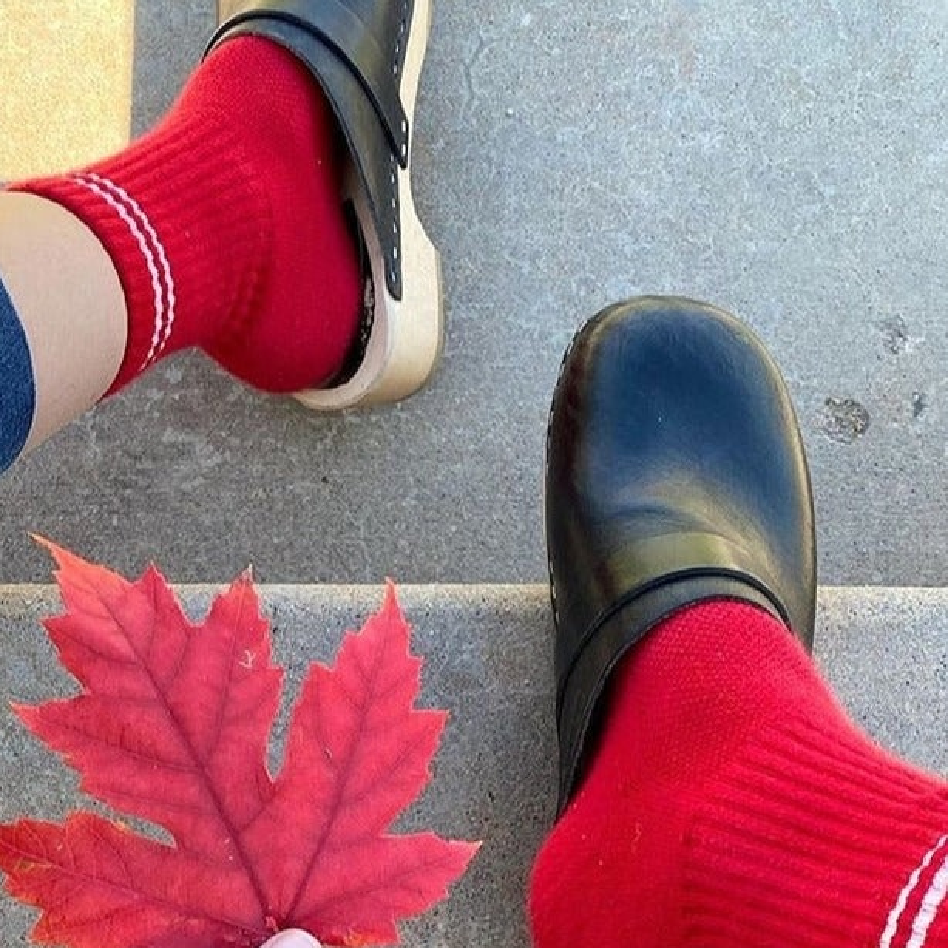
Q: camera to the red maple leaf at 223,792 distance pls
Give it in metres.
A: 0.445 metres
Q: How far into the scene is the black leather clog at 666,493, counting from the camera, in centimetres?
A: 67.3 centimetres
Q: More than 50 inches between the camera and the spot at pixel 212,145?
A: no
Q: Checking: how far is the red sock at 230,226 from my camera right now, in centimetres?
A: 66.9 centimetres
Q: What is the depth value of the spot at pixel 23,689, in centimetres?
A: 63.9 centimetres
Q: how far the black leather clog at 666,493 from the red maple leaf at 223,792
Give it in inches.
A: 10.9 inches
